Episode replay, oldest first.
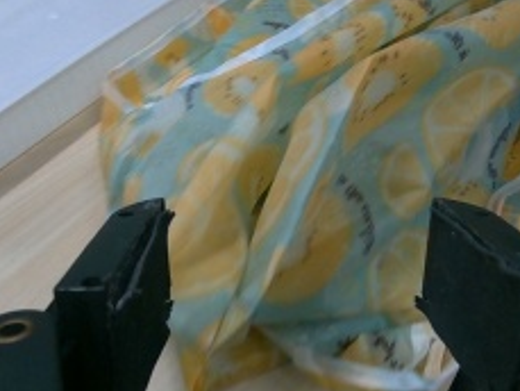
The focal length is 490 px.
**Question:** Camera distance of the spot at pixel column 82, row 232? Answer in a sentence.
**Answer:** The distance from the camera to the spot at pixel column 82, row 232 comes out to 24.9 centimetres.

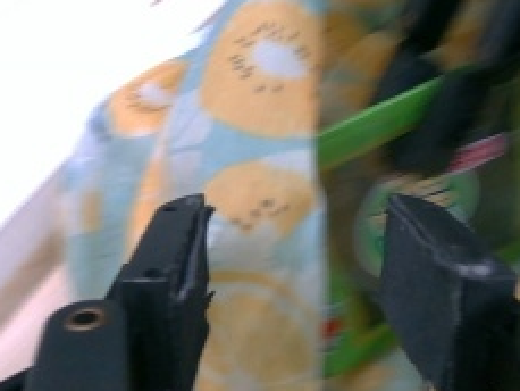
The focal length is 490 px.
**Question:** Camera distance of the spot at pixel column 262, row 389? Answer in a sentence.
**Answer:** The distance between the lens and the spot at pixel column 262, row 389 is 11.7 centimetres.

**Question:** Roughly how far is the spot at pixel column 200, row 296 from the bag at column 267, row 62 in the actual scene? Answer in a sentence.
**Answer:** Measured point to point, the spot at pixel column 200, row 296 and the bag at column 267, row 62 are 7.0 centimetres apart.

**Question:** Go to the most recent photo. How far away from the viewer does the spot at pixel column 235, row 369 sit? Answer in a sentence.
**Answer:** The distance from the camera to the spot at pixel column 235, row 369 comes out to 11.4 centimetres.

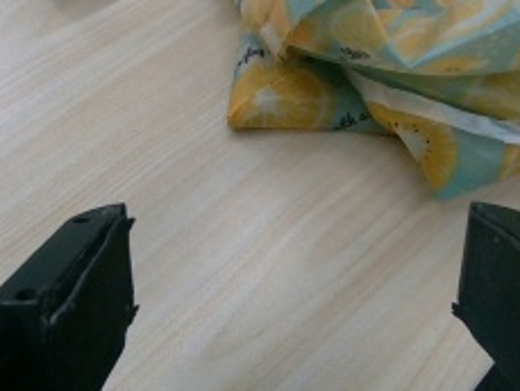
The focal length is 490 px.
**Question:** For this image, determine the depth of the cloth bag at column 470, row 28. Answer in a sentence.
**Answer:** The photo places the cloth bag at column 470, row 28 at a depth of 13.3 centimetres.

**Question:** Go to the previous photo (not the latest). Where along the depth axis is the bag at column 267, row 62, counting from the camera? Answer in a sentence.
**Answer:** Measured from the camera, the bag at column 267, row 62 is 12.8 centimetres away.

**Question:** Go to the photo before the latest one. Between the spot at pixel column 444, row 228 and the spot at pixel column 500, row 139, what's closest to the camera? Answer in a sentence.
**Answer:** The spot at pixel column 444, row 228 and the spot at pixel column 500, row 139 differ in depth, and the closer of them is the spot at pixel column 444, row 228.

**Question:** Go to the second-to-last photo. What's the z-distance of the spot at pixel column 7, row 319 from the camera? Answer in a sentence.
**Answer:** The range from the camera to the spot at pixel column 7, row 319 is 22.8 centimetres.

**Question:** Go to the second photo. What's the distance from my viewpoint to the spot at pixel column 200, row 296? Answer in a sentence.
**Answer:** In camera coordinates, the spot at pixel column 200, row 296 has a depth of 8.3 centimetres.

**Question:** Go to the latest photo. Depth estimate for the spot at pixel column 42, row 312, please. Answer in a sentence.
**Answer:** The z-distance from the camera to the spot at pixel column 42, row 312 is 6.6 centimetres.

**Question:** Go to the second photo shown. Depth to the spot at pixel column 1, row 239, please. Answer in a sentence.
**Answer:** Measured from the camera, the spot at pixel column 1, row 239 is 21.7 centimetres away.

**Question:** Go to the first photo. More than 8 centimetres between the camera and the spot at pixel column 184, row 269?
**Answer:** Yes

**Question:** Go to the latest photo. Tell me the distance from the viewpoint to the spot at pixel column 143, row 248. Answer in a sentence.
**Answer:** The estimated depth of the spot at pixel column 143, row 248 from the camera is 17.9 centimetres.

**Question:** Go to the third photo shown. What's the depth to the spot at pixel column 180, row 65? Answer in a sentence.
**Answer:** The depth at the spot at pixel column 180, row 65 is 22.7 centimetres.

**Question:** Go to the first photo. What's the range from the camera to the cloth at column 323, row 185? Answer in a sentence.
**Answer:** Along the camera's viewing axis, the cloth at column 323, row 185 is 17.4 centimetres out.

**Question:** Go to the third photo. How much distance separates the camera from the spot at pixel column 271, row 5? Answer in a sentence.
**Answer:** Relative to the camera, the spot at pixel column 271, row 5 sits at a depth of 17.0 centimetres.

